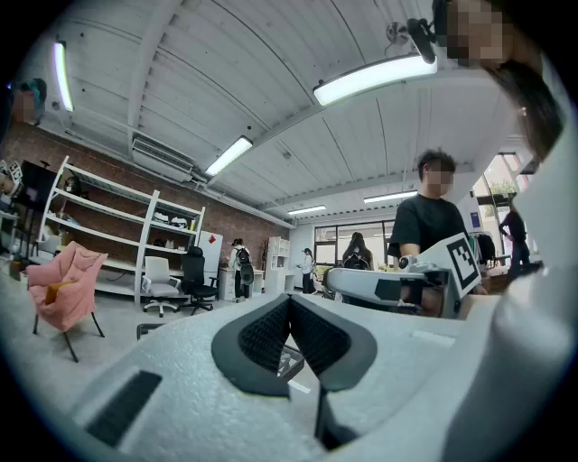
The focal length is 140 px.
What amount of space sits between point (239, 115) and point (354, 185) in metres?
2.627

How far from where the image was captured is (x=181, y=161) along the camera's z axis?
2.080 metres

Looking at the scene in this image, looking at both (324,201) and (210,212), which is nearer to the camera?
(210,212)

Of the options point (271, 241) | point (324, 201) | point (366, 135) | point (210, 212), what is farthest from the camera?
point (271, 241)

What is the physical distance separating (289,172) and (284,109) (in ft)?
4.652

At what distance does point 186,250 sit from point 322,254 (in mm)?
4660

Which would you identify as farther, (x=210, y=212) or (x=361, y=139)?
(x=210, y=212)

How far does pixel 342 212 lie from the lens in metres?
4.861

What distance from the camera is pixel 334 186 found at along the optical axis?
10.319 feet

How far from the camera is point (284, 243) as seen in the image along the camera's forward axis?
5279 mm

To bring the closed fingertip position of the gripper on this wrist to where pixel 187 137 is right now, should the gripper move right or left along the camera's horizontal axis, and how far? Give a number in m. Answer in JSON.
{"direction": "left", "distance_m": 1.769}

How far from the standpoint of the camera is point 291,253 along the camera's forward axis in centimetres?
596.2

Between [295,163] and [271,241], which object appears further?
[271,241]

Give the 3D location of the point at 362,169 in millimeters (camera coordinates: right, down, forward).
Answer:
(1466, -1181, 2403)

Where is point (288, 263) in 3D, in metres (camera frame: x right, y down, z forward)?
(-0.020, 1.575, 5.876)

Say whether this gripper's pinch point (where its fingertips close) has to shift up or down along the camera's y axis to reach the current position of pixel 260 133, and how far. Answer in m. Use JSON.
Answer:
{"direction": "up", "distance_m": 1.520}

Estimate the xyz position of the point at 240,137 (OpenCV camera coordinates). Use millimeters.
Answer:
(-624, -1176, 1520)

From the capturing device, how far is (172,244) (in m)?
2.193

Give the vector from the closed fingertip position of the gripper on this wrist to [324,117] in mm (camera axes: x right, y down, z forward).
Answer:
(470, -1538, 1391)

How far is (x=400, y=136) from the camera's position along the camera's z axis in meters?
1.483

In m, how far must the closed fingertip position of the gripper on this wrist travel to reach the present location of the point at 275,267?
5.080

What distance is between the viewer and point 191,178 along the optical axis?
103.07 inches

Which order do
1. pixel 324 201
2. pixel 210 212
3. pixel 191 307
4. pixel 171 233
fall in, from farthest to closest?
pixel 324 201 → pixel 210 212 → pixel 171 233 → pixel 191 307

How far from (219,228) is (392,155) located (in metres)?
4.312

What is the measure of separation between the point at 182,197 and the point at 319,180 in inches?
129.80

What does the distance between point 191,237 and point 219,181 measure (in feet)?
5.240

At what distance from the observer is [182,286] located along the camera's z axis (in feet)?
6.031
